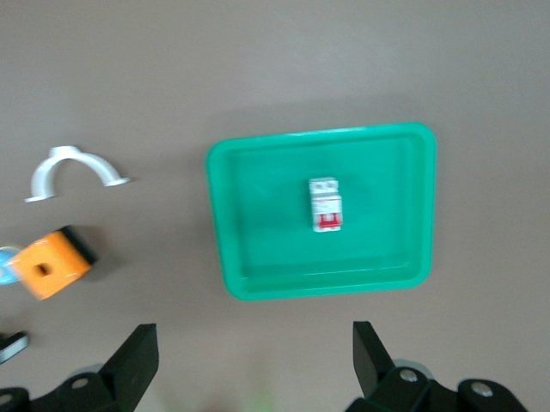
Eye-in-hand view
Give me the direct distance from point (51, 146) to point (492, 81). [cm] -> around 66.3 cm
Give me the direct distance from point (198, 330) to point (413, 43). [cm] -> around 57.7 cm
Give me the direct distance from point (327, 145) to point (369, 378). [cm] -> around 41.2 cm
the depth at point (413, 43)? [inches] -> around 18.1 in
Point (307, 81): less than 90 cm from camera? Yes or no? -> yes
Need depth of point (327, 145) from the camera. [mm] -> around 500 mm
